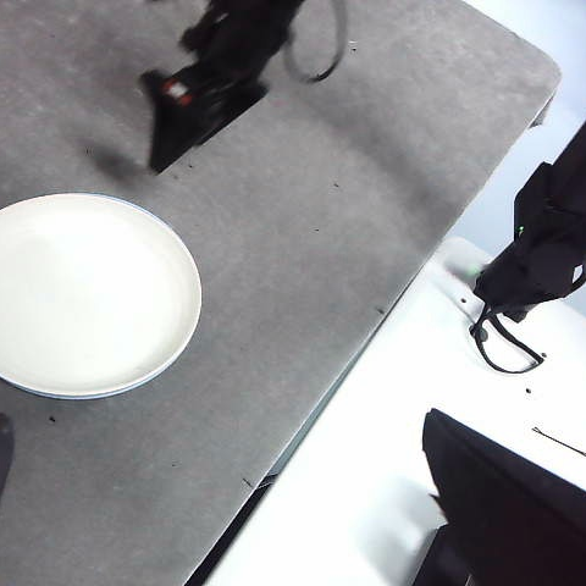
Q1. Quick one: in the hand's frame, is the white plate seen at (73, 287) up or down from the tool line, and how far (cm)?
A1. 9 cm down.

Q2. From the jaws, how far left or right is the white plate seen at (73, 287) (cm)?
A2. 13 cm left.

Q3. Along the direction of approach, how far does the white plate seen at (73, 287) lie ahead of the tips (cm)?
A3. Approximately 35 cm.

